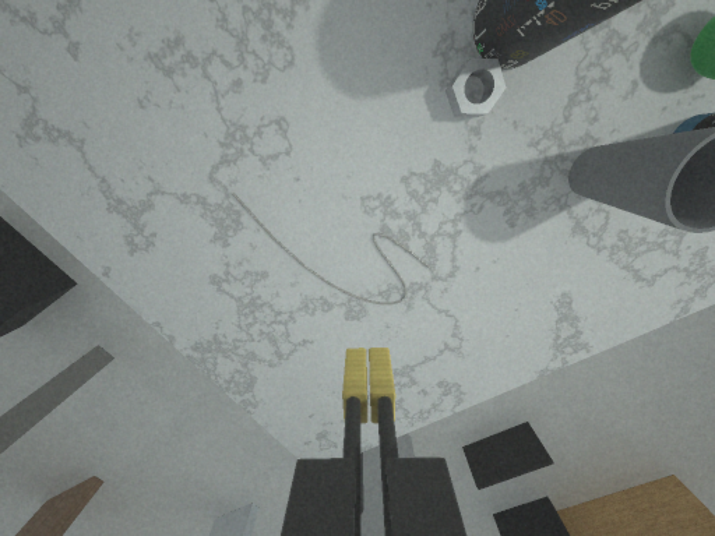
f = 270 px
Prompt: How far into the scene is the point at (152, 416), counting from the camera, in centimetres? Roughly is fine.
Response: Roughly 165 cm from the viewpoint.

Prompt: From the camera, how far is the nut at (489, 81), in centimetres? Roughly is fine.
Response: It's about 23 cm away.

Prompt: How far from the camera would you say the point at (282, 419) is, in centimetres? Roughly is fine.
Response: Estimated at 40 cm.

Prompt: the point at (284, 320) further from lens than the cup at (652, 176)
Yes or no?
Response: Yes.

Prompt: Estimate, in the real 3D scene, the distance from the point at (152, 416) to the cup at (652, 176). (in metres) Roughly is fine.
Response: Roughly 2.26 m in a straight line.

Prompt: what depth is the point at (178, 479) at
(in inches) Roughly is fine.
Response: It's 74 in away.

